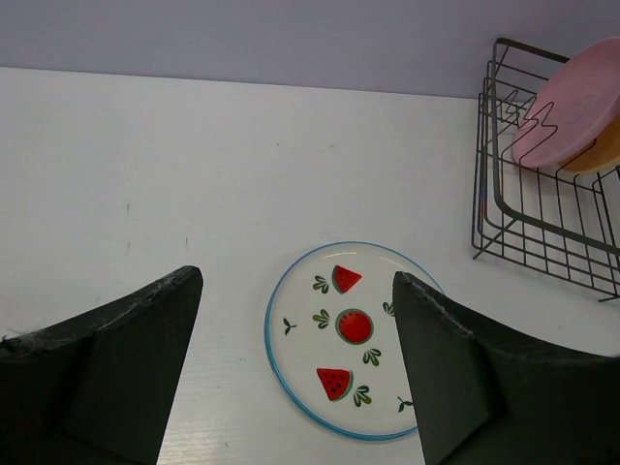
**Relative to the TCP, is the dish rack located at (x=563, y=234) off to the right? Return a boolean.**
true

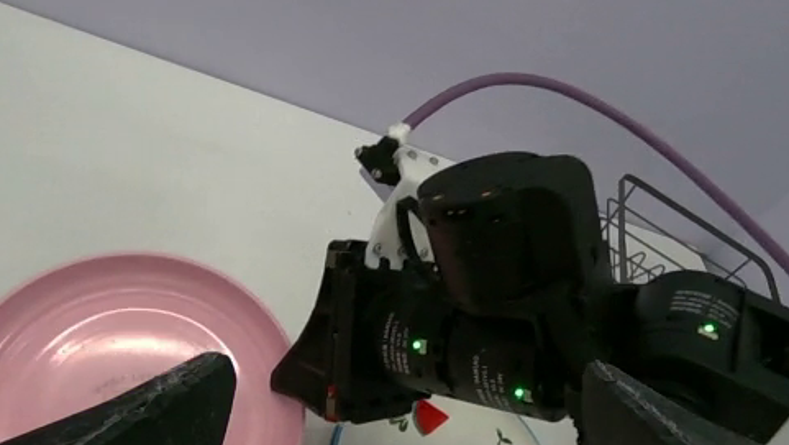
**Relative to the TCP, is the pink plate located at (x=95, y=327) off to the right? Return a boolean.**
false

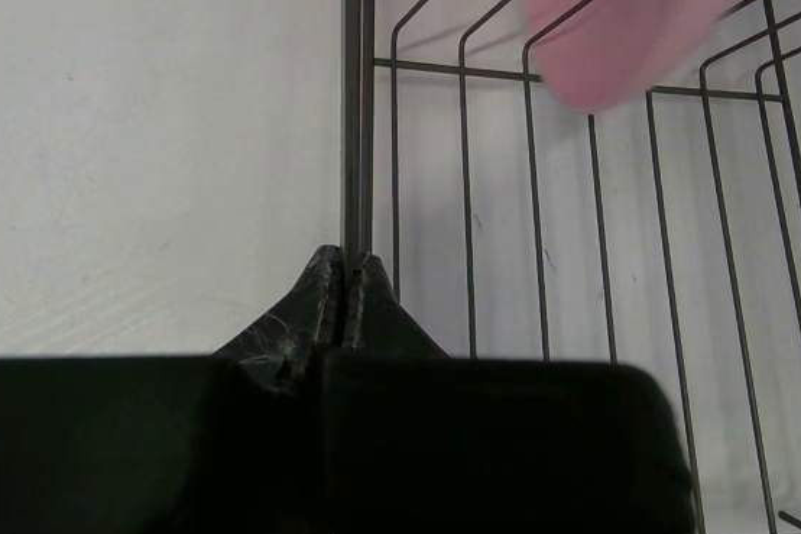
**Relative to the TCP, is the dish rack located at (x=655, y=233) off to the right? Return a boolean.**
true

